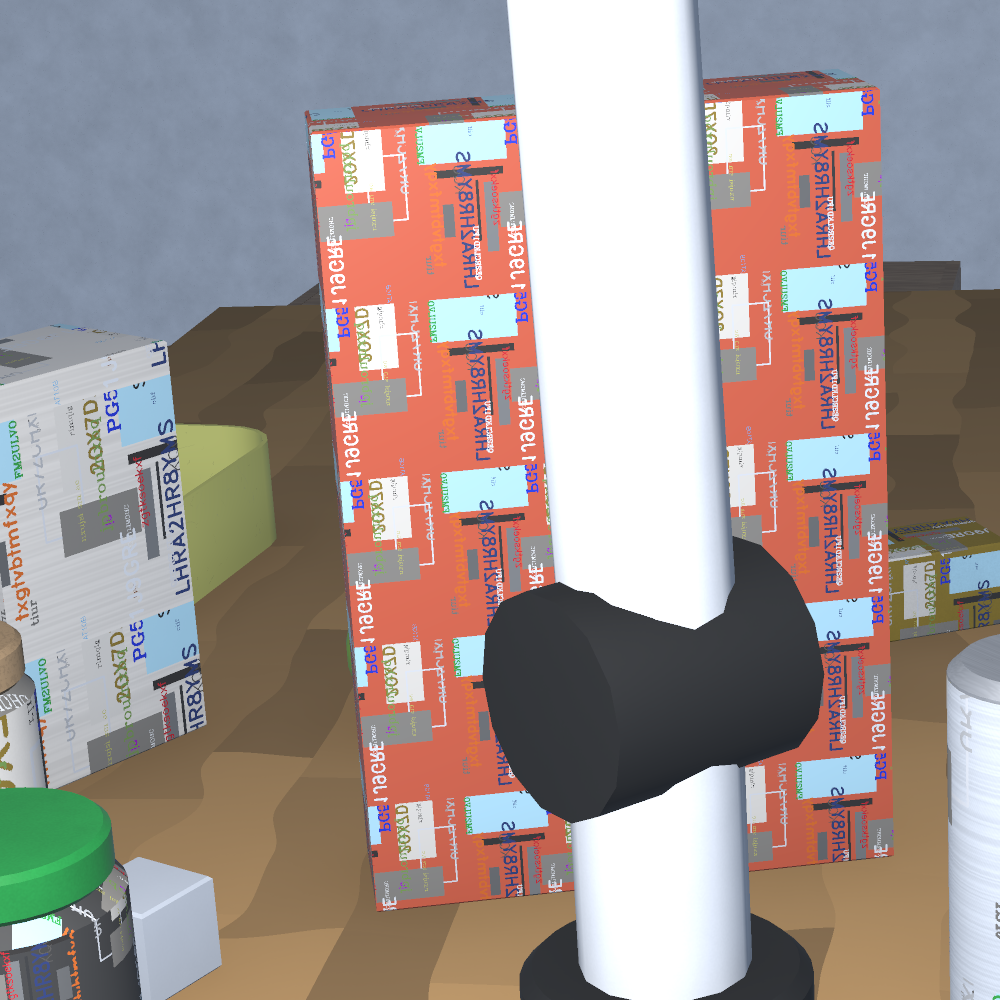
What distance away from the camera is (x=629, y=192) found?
0.66 m

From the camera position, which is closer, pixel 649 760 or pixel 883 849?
pixel 649 760

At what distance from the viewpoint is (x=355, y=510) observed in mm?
833

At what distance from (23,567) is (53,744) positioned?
76 mm

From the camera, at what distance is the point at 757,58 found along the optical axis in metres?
3.58

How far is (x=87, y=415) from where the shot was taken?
3.227ft

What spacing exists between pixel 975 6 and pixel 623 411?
2.95 meters

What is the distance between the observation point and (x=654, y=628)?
2.274ft

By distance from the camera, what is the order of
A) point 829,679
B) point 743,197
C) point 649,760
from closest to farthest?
point 649,760, point 743,197, point 829,679

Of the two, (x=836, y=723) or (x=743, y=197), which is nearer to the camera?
(x=743, y=197)

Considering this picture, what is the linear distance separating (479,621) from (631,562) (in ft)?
0.54

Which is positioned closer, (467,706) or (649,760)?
(649,760)

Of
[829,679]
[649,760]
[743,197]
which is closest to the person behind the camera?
[649,760]

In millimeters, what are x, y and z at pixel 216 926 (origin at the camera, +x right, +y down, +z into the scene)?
(-96, 145, 838)

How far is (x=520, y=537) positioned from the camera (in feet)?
2.76

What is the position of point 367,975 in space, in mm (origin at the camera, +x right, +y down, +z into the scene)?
(-45, 160, 831)

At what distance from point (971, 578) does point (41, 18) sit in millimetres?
2969

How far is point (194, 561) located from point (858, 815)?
43.6 cm

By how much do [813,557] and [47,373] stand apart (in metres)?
0.31

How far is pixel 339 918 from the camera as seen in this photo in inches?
34.39

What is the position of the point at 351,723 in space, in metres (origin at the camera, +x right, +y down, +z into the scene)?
(-0.063, 0.095, 1.050)

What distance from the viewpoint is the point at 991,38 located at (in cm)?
349.3

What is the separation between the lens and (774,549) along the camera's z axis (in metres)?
0.85
